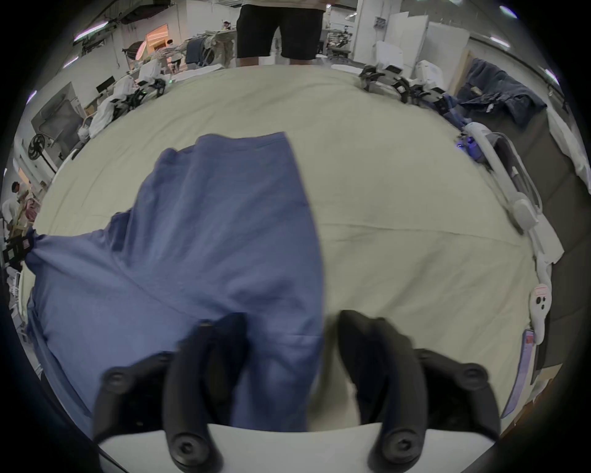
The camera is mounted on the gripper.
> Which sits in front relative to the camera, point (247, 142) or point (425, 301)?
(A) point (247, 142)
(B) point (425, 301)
B
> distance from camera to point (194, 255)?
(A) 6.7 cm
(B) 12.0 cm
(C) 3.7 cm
B
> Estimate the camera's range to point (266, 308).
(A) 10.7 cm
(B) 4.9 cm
A
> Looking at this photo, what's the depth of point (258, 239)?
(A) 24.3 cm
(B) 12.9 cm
B
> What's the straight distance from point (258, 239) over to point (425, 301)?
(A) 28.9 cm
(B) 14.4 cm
B
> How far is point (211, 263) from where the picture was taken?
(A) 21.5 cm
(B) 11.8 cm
B
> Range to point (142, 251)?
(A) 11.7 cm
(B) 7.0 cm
A
